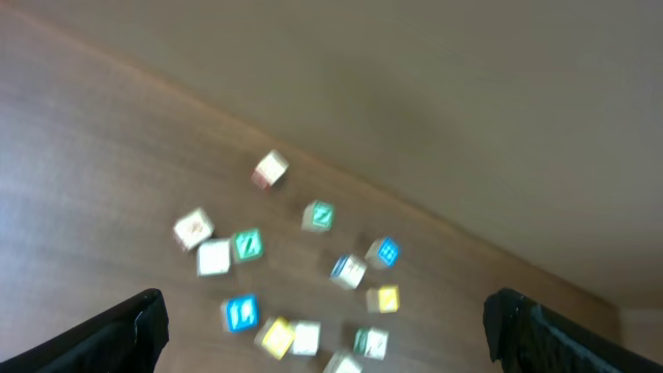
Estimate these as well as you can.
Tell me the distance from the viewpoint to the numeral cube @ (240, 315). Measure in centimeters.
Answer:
Estimated at 35.9cm.
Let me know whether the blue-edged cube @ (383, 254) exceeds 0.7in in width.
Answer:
yes
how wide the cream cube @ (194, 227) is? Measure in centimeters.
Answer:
That'd be about 3.8cm.
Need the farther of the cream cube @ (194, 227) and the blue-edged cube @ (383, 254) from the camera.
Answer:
The blue-edged cube.
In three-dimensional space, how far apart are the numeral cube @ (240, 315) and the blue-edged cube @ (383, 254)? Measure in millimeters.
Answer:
Around 208mm.
